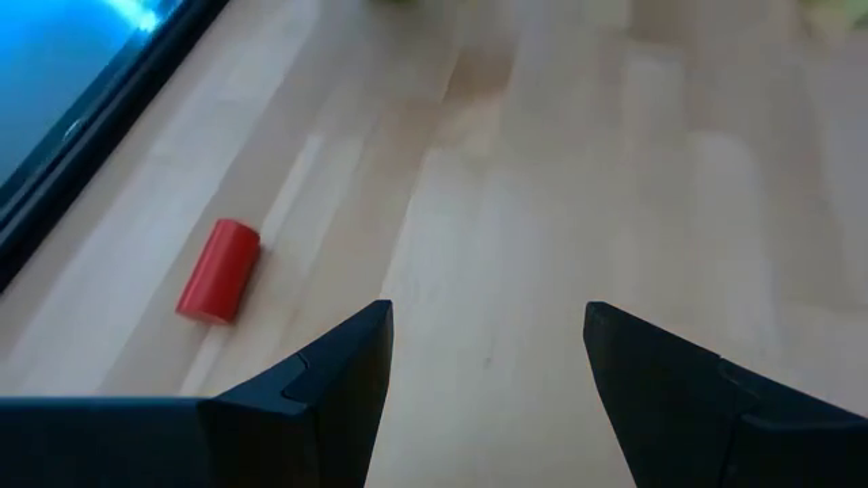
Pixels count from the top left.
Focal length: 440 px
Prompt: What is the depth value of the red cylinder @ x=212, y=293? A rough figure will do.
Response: Looks like 25cm.

